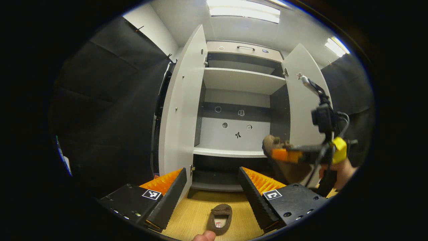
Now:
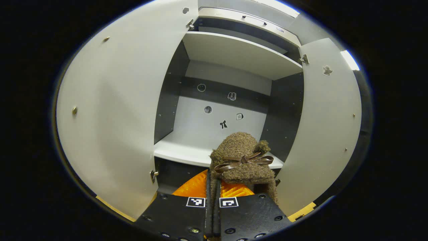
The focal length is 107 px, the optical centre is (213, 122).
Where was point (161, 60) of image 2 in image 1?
[195, 87]
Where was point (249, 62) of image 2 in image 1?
[249, 85]
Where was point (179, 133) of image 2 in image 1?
[205, 144]
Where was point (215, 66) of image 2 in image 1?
[225, 91]
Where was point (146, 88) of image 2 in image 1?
[191, 104]
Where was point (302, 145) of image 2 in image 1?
[300, 133]
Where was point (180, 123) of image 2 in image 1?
[204, 138]
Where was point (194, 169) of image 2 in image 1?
[219, 176]
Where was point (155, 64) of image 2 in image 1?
[193, 90]
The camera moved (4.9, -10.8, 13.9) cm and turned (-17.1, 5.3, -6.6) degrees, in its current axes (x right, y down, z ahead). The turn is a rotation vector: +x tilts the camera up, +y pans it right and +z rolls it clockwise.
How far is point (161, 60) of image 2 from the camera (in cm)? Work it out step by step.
In image 1: (195, 87)
Lens distortion: too large to triangulate
Estimated depth ≈ 20.8 cm
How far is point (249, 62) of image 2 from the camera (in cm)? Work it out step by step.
In image 1: (249, 85)
Lens distortion: too large to triangulate
Estimated depth ≈ 39.4 cm
